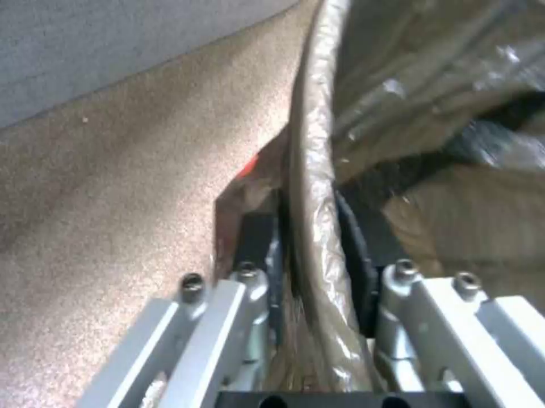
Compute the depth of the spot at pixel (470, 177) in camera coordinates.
22.6 centimetres
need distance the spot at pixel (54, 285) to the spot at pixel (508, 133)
37.1 centimetres
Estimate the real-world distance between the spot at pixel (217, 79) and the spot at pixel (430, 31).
27.0 centimetres
